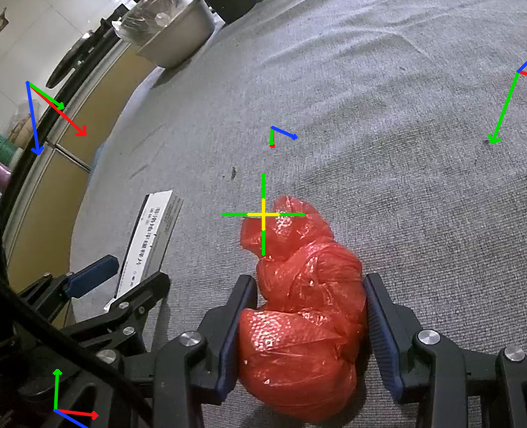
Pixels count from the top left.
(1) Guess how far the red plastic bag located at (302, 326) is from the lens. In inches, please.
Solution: 3.5
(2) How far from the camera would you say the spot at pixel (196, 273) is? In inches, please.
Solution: 7.7
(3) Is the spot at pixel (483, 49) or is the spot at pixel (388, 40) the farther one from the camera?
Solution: spot at pixel (388, 40)
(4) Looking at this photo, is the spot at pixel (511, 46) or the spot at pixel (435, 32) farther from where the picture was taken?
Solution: spot at pixel (435, 32)
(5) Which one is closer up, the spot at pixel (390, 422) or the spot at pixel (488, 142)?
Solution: spot at pixel (390, 422)
